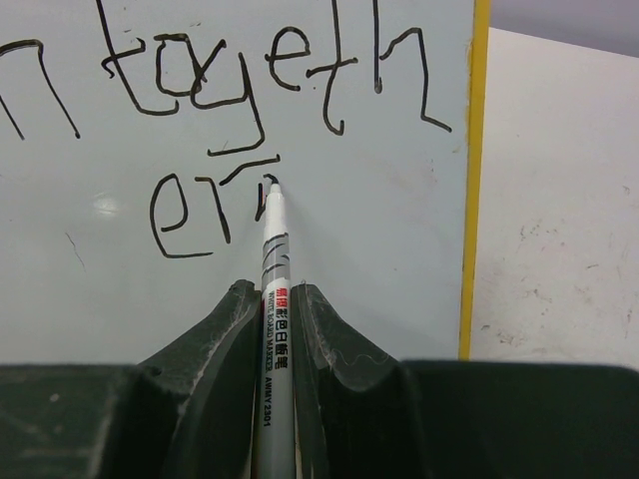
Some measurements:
**What's the camera's distance to the marker seen at x=276, y=289? Use inches.**
5.2

**So how far away from us is the spot at pixel x=181, y=39 in this picture? Use inches.**
6.4

**With the spot at pixel x=43, y=224 as zero, what's the depth of the spot at pixel x=527, y=354? Use inches.**
4.5

**distance camera the spot at pixel x=292, y=142
Use inches.**
7.2

**Estimate depth: the spot at pixel x=614, y=328. Use inches.**
12.2

**Give me the range from the camera to the spot at pixel x=435, y=172. Use inches.**
7.7

